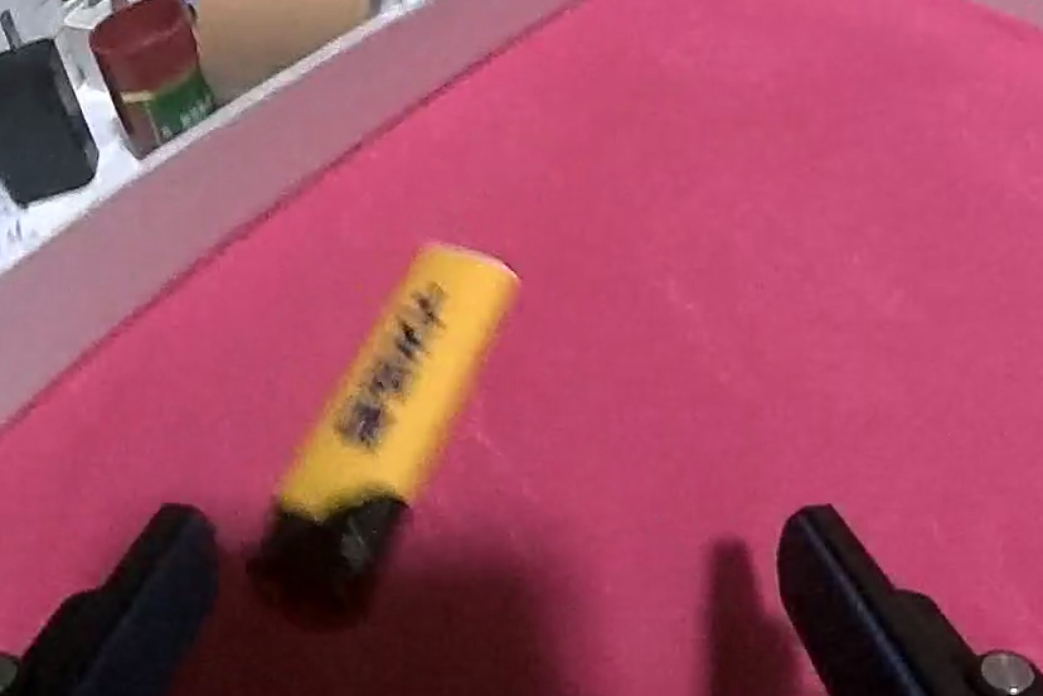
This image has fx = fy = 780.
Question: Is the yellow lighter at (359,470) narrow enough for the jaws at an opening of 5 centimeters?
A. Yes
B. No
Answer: A

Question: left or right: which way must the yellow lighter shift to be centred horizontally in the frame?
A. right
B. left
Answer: A

